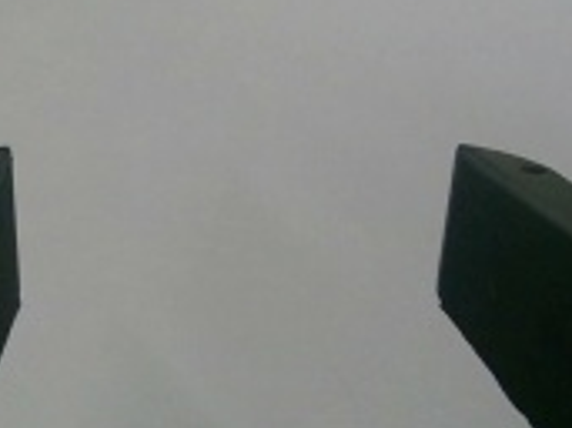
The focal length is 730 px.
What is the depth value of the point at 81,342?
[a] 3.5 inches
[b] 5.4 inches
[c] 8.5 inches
c
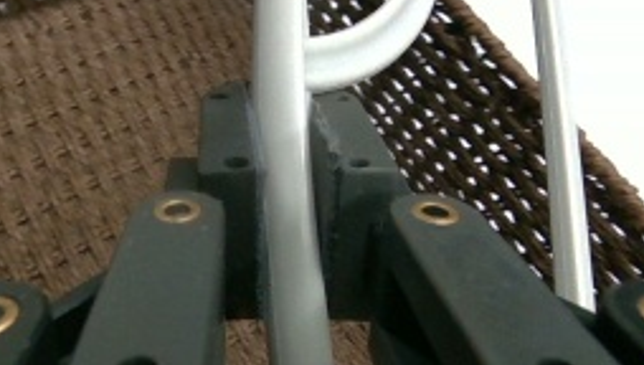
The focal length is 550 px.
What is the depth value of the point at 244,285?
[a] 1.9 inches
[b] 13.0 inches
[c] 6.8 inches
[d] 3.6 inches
d
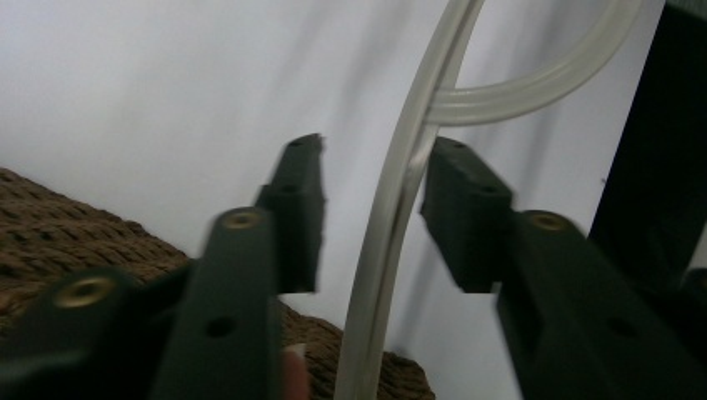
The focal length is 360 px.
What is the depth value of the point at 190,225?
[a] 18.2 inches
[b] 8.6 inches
b
